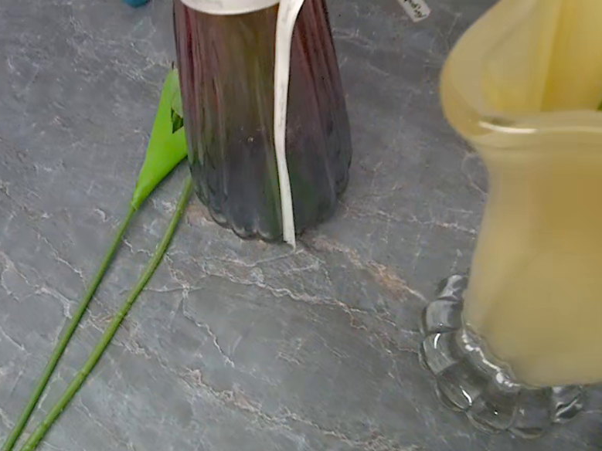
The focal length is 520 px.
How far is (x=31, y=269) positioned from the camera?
0.34 metres

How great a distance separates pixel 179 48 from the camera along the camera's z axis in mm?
238

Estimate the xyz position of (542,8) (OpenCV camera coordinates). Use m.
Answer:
(0.047, -0.040, 0.114)

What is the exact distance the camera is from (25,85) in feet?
1.36

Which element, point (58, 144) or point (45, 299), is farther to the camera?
point (58, 144)

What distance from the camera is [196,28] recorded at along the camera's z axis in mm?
220

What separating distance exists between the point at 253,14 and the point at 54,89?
0.28m

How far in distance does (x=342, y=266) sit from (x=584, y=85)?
0.18m

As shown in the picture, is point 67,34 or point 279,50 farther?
point 67,34

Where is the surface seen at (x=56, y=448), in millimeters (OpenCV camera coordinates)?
(-147, 124, 287)

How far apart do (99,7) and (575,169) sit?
0.45 m

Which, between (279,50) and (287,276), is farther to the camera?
(287,276)

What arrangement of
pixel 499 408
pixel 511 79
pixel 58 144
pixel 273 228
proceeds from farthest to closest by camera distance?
pixel 58 144, pixel 273 228, pixel 499 408, pixel 511 79

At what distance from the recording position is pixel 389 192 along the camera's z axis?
0.36 meters

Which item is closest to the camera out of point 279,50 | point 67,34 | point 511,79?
point 511,79

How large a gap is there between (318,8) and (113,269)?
20.4 centimetres

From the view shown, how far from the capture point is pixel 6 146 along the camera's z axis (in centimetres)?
38.8

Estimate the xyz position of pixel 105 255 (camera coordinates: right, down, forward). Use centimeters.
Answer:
(-13.6, 1.9, 34.2)

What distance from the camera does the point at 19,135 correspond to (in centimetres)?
39.3

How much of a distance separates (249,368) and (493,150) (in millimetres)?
230

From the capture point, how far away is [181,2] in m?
0.21

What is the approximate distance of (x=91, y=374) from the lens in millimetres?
307

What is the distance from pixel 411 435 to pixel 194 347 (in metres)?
0.13
